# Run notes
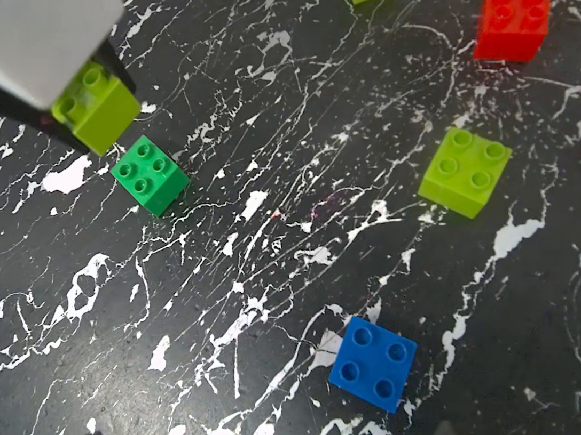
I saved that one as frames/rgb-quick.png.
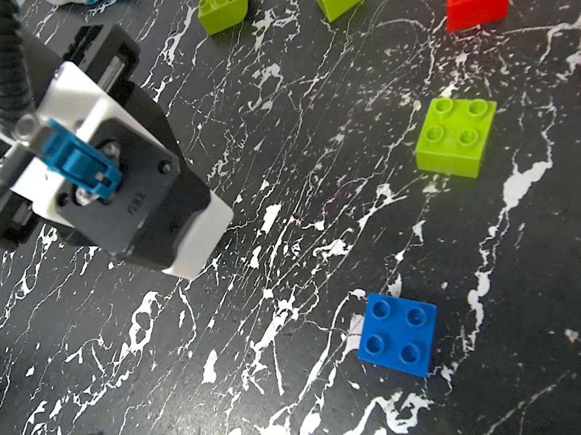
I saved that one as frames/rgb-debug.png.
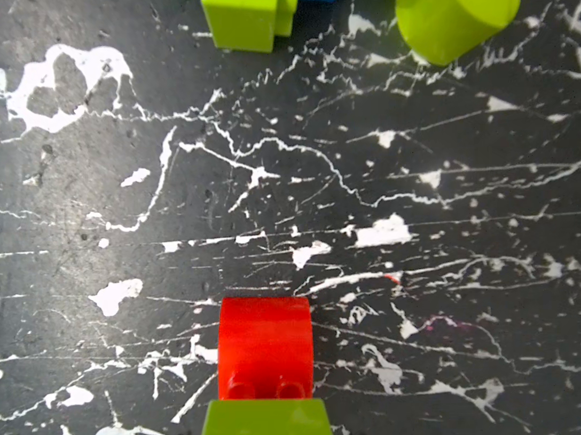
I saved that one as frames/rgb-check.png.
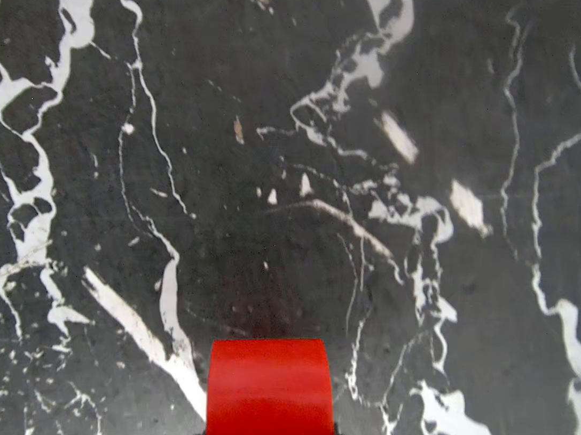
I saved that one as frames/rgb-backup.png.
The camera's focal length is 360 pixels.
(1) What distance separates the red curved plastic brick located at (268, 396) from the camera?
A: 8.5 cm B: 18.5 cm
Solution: A
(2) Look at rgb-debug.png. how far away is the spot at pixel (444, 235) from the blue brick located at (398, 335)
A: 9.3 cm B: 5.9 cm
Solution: B
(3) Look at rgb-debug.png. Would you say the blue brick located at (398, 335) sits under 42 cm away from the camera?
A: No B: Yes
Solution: B
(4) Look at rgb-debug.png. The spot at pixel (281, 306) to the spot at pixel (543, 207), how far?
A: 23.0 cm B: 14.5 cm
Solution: B
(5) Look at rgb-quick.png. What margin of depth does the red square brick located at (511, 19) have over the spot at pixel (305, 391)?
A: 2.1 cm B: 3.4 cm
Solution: B
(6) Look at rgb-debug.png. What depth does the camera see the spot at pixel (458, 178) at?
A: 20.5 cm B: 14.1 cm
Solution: A
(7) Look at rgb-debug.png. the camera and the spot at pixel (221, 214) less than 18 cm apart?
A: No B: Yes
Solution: B
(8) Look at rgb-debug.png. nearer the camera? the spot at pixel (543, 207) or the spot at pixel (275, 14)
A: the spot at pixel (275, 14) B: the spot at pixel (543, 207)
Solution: B
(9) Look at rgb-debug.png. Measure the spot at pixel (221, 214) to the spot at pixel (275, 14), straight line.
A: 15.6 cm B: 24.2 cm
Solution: B
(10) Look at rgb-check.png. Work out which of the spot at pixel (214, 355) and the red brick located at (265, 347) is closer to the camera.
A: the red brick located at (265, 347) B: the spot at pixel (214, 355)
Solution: A
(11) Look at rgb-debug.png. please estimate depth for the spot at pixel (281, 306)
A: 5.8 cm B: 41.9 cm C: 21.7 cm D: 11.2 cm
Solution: C
